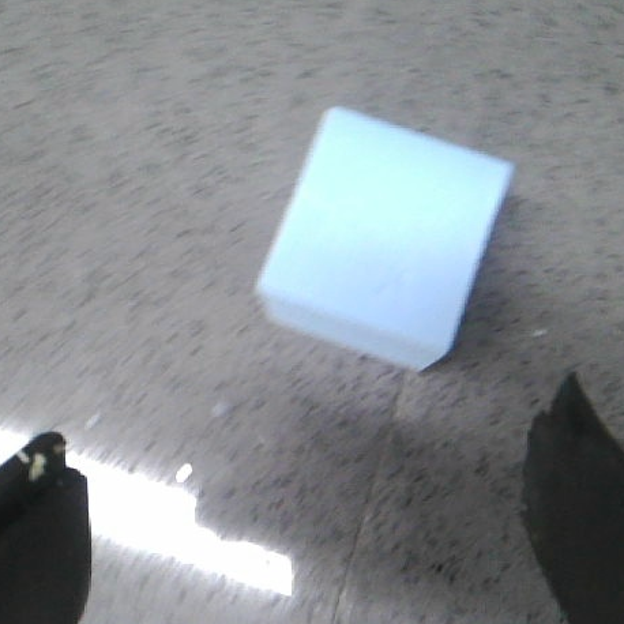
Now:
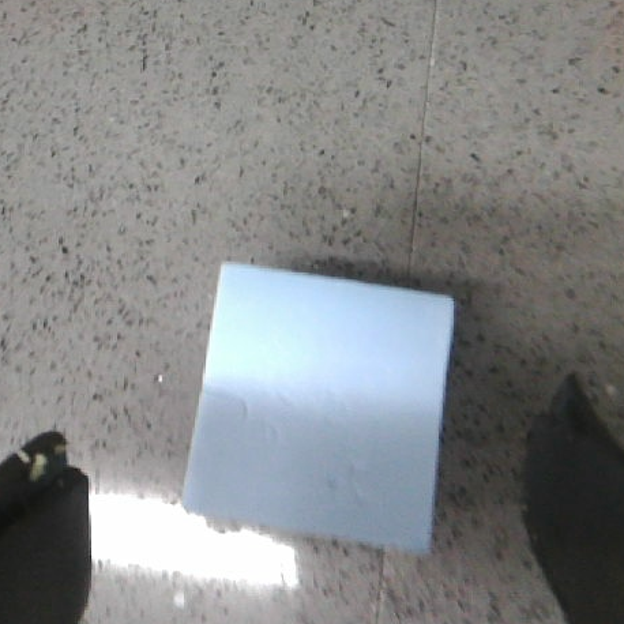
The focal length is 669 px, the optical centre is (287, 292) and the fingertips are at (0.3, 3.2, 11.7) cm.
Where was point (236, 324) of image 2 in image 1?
[329, 161]
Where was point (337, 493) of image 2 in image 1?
[382, 295]
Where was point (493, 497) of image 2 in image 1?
[500, 373]
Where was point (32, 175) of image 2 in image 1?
[168, 45]
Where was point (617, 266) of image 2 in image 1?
out of view
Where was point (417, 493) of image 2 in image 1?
[447, 309]
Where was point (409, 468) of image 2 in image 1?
[445, 286]
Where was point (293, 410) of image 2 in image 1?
[361, 229]
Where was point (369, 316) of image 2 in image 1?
[439, 167]
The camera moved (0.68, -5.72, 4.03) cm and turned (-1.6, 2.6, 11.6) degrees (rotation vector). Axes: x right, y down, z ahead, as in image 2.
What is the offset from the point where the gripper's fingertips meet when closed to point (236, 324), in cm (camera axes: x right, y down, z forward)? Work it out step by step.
Match in image 1: (329, 161)
Lens distortion: small
With the camera's turn undone = (329, 161) rotated by (1.6, -2.6, -11.6) degrees = (270, 139)
Disparity in y = 139 - 324 = -185 px
Pixels from centre = 139 - 292 = -153 px
Depth = (focal length * move down - pixels from centre * move ahead) / disparity = (669 * (-5.72) - (-153) * 4.03) / (-185) = (-3826.68 - (-616.59)) / (-185) = -3210.09 / (-185) = 17.4 cm
Right of the camera = (x - centre x) * depth / focal length = (236 - 287) * 17.4 / 669 = -1.3 cm
Down from the camera = (y - centre y) * depth / focal length = (324 - 292) * 17.4 / 669 = 0.8 cm
Offset = (right, down, depth) - fingertips = (-1.3, 0.8, 17.4) - (0.3, 3.2, 11.7) = (-1.6, -2.4, 5.7) cm
Between the fingers? no
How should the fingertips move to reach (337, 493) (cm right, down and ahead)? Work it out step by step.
Match in image 1: (382, 295)
Lens distortion: small
With the camera's turn undone = (382, 295) rotated by (1.6, -2.6, -11.6) degrees = (348, 260)
Disparity in y = 260 - 493 = -233 px
Pixels from centre = 260 - 292 = -32 px
Depth = (focal length * move down - pixels from centre * move ahead) / disparity = (669 * (-5.72) - (-32) * 4.03) / (-233) = (-3826.68 - (-128.96)) / (-233) = -3697.72 / (-233) = 15.9 cm
Right of the camera = (x - centre x) * depth / focal length = (337 - 287) * 15.9 / 669 = 1.2 cm
Down from the camera = (y - centre y) * depth / focal length = (493 - 292) * 15.9 / 669 = 4.8 cm
Offset = (right, down, depth) - fingertips = (1.2, 4.8, 15.9) - (0.3, 3.2, 11.7) = (0.9, 1.6, 4.2) cm
Between the fingers? no
